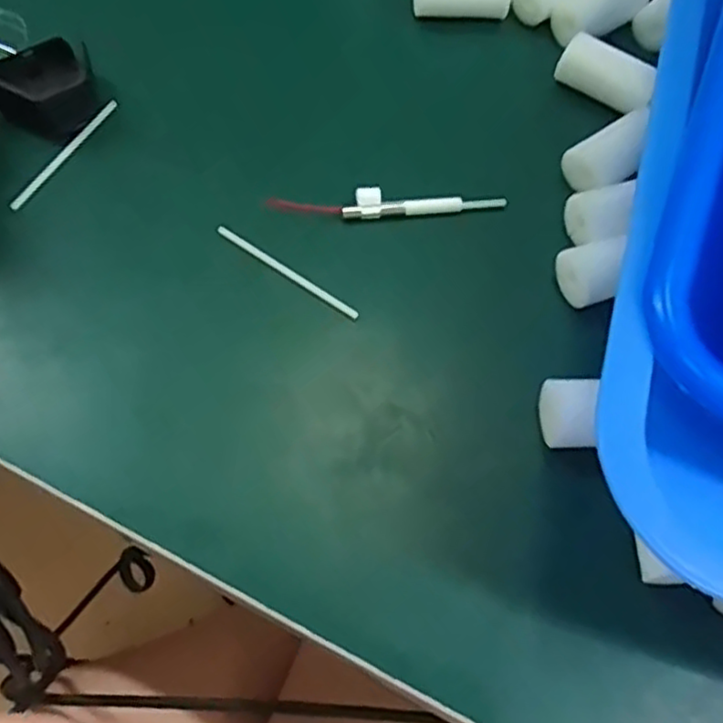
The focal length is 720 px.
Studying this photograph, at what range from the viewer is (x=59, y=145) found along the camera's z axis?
0.269 metres

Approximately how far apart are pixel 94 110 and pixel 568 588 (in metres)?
0.241

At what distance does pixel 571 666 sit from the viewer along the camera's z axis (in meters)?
0.211

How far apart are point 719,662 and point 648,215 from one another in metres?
0.129

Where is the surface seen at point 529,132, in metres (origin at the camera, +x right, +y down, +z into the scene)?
(0.075, -0.102, 0.319)

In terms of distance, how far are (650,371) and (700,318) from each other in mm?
20

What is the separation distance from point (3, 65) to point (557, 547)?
0.873 ft

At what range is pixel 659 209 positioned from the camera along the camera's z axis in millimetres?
197

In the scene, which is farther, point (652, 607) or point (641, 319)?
point (652, 607)

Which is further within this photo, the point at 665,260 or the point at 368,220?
the point at 368,220

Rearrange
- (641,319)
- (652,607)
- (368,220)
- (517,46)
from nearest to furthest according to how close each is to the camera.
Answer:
(641,319) < (652,607) < (368,220) < (517,46)

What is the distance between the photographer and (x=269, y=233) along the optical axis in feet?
0.871

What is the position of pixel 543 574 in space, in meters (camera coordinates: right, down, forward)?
(0.057, 0.066, 0.223)

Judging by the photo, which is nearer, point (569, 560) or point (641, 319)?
point (641, 319)

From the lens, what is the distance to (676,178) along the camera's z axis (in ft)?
0.658

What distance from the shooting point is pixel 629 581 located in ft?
0.676

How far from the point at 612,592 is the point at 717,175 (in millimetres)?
121

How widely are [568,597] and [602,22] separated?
9.50 inches

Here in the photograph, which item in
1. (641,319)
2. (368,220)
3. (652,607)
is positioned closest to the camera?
(641,319)

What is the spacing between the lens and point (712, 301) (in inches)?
7.23

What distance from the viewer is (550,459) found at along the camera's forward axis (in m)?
0.223

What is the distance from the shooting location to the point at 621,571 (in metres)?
0.207

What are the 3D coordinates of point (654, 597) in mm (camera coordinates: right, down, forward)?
(84, 68, 206)
